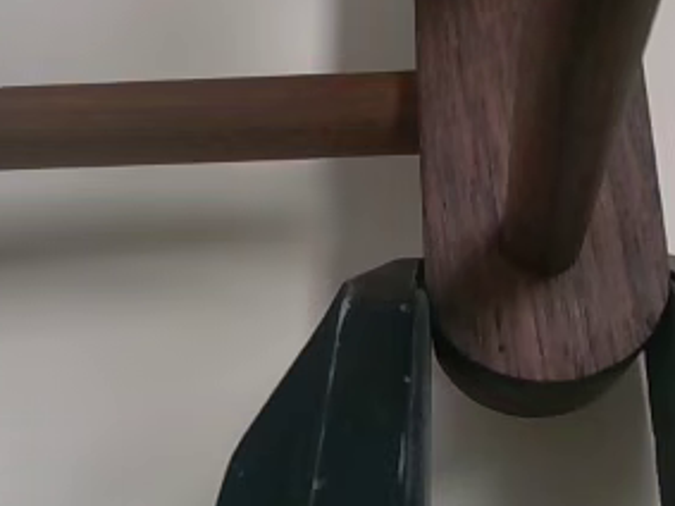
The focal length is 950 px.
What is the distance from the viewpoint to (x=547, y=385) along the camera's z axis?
3.33 inches

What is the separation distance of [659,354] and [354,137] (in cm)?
4.0

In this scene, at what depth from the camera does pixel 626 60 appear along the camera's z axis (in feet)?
0.186

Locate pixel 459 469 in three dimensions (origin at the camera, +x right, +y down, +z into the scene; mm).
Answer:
(14, 24, 108)

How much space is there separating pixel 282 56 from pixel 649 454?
2.81 inches

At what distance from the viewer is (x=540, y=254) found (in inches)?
3.31

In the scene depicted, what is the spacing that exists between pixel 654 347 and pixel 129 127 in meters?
0.060

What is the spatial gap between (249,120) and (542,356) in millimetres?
41

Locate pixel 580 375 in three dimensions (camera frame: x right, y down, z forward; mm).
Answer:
(22, 11, 84)

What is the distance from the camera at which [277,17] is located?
13.4 centimetres

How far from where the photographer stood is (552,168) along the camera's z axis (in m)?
0.069

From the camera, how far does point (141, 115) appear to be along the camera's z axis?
104 mm

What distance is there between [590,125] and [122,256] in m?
0.077

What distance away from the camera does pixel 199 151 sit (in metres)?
0.105

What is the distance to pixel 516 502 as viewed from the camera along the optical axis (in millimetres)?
105

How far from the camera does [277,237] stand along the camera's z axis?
0.401ft

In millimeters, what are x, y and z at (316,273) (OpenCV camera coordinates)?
(-2, 2, 120)
